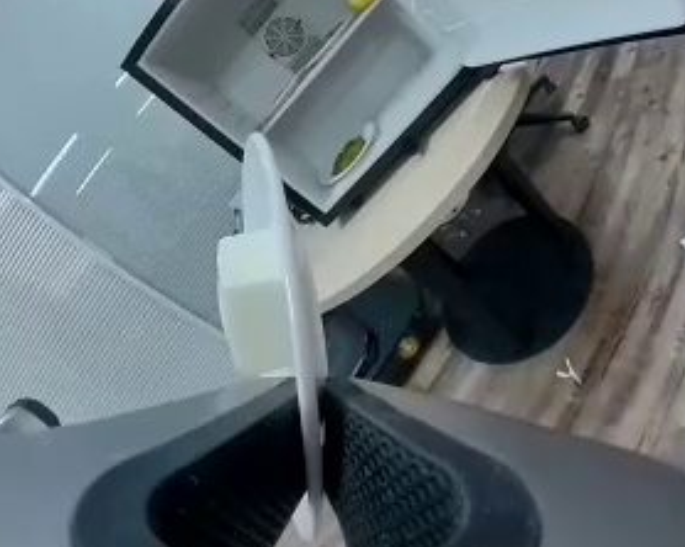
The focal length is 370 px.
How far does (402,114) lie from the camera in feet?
2.002

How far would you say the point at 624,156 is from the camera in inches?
41.48

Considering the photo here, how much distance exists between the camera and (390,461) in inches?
3.35

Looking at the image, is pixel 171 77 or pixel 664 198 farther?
pixel 664 198

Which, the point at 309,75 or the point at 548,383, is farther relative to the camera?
the point at 548,383

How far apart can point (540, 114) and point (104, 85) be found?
1.866 metres

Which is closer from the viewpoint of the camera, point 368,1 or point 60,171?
point 368,1

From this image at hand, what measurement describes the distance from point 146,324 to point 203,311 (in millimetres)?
263

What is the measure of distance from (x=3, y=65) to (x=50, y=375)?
4.753 ft

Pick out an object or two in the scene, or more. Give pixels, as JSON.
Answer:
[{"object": "plate", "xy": [304, 328]}]

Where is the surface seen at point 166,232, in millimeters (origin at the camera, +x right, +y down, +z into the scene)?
(-753, -157, 1487)

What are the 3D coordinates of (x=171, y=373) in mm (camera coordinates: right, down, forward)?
(-790, 490, 1659)

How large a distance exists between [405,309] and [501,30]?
42.87 inches

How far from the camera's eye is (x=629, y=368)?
807 mm

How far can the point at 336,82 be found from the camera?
2.348 ft

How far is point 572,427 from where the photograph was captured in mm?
857

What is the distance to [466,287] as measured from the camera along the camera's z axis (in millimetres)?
950

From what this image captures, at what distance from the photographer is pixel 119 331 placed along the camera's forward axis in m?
1.534
